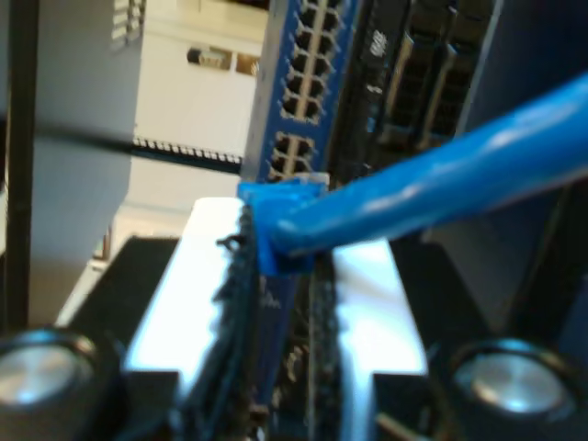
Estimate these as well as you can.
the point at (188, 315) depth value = 3 in.
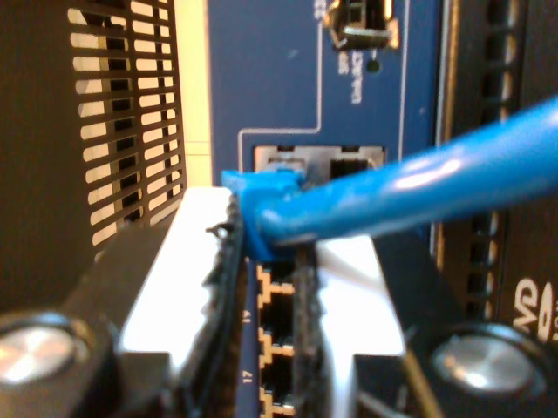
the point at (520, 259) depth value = 4 in.
